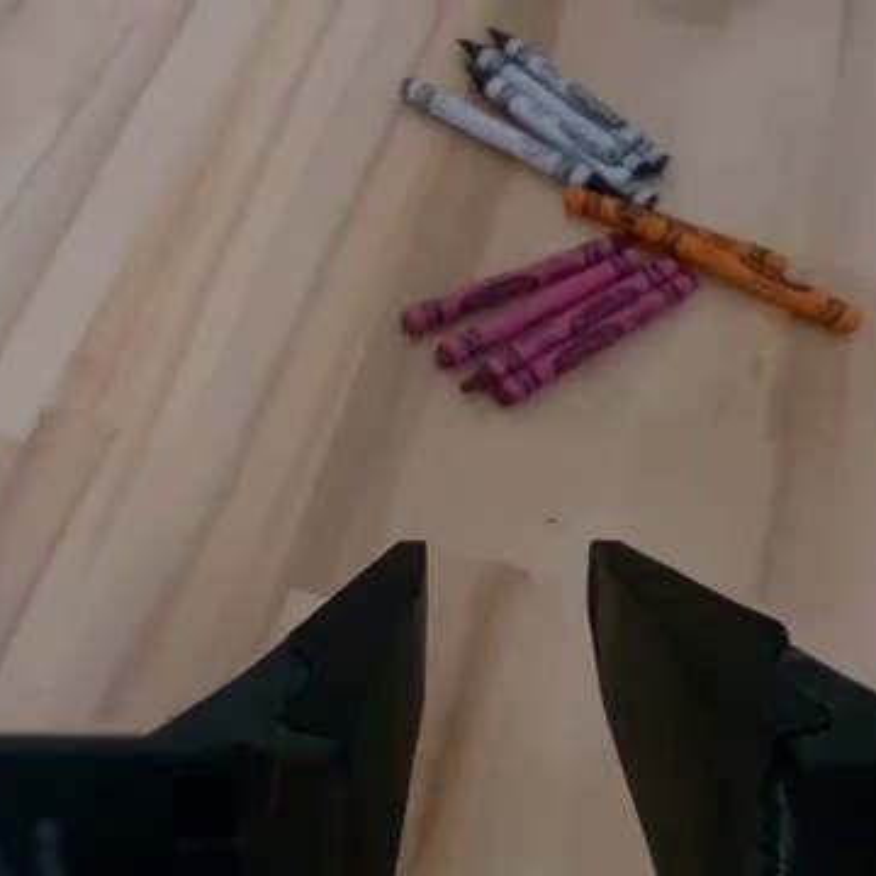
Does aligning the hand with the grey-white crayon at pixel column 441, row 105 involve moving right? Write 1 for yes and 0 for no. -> 0
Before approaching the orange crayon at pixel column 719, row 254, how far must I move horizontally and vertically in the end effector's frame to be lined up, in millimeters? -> 82 mm right / 25 mm up
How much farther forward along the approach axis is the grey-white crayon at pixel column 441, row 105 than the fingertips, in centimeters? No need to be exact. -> 22 cm
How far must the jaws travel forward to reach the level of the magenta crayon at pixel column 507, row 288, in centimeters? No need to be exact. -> 17 cm
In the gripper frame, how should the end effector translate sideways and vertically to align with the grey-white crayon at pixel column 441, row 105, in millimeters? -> 14 mm left / 75 mm up
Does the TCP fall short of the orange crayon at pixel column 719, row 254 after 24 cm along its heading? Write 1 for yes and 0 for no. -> 0
